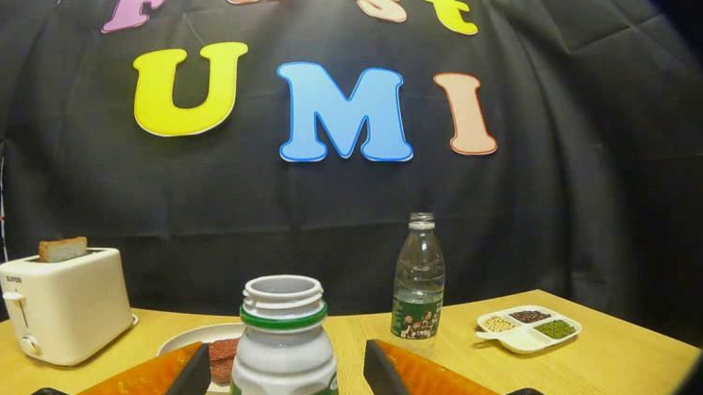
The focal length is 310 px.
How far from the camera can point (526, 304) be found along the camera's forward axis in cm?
50.4

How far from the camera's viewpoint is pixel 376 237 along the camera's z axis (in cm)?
76.2

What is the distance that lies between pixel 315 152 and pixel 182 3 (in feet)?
2.45

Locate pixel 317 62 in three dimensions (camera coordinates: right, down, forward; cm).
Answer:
(-7.5, -42.5, 77.1)

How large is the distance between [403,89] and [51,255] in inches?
35.10

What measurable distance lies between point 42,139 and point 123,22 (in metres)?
0.50

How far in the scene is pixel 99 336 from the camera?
0.27 meters

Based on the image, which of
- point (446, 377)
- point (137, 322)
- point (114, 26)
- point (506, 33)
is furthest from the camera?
point (506, 33)

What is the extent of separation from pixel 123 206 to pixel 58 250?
362 millimetres

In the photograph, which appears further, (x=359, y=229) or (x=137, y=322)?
(x=359, y=229)

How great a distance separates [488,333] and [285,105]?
70.4 cm

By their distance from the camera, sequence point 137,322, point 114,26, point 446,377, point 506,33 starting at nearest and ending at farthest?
point 446,377, point 137,322, point 114,26, point 506,33

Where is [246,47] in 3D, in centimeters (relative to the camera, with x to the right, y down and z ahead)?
(-26.4, -48.9, 73.4)

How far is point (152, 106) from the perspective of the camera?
65.1cm

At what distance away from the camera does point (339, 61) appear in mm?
787

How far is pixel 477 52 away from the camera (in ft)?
2.90

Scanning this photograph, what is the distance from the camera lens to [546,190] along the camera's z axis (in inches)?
32.00

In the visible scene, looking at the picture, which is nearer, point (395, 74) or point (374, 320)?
point (374, 320)

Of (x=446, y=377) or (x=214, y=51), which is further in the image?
(x=214, y=51)

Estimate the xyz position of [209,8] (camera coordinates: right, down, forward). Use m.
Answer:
(-0.396, -0.699, 0.720)

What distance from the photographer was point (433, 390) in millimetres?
91

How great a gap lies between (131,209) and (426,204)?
0.74 m

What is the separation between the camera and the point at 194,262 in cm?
64.3
